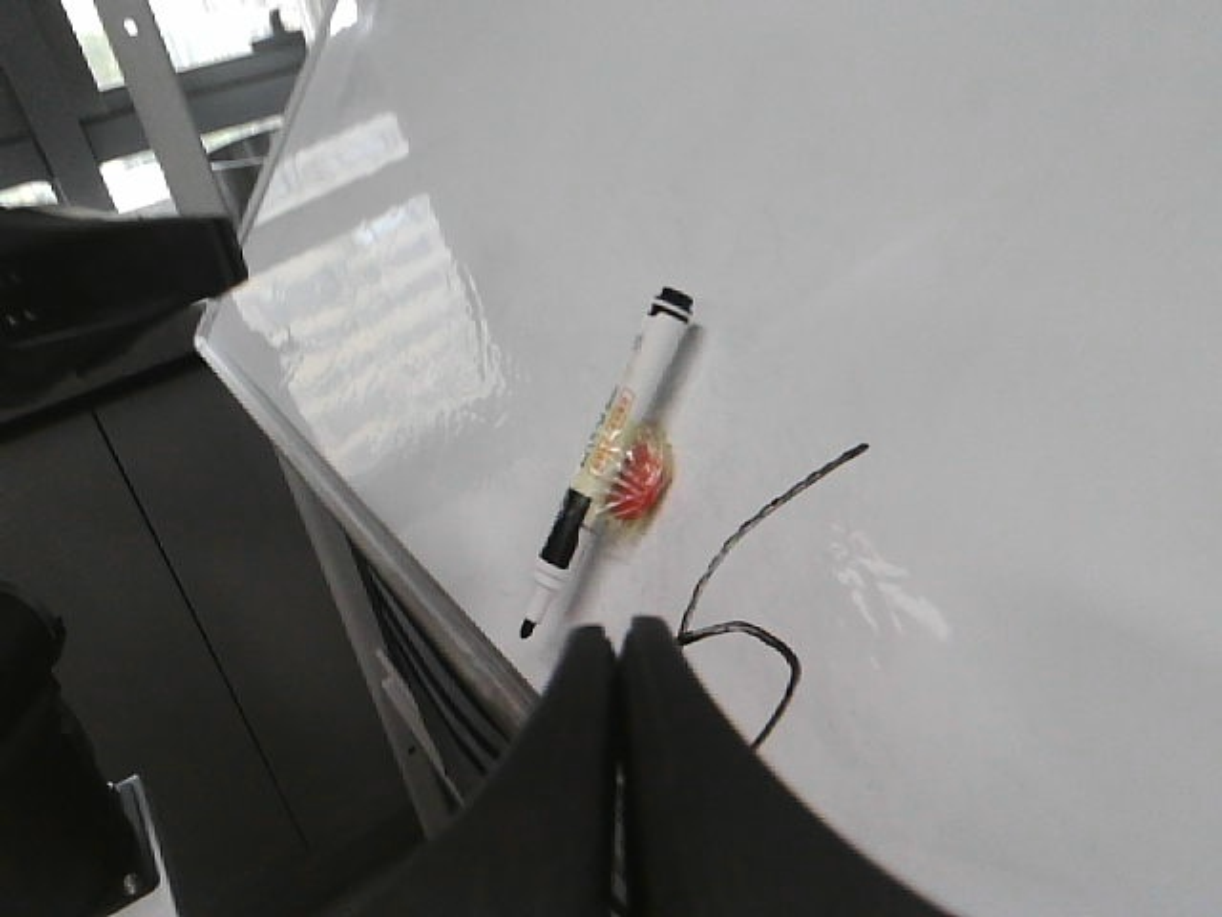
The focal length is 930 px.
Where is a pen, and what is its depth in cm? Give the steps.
Location: (566, 545)
Edges: (525, 636), (679, 291)
Apparent size = sqrt((679 - 525)^2 + (636 - 291)^2) = 378 px
Physical size ≈ 13.8 cm
Depth = focal length * physical size / apparent size = 930 * 13.8 / 378 = 34.0 cm
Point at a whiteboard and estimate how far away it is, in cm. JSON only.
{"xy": [936, 218], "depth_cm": 28.4}
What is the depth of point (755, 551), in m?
0.303
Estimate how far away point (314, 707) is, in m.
1.171
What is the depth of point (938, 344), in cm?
27.2
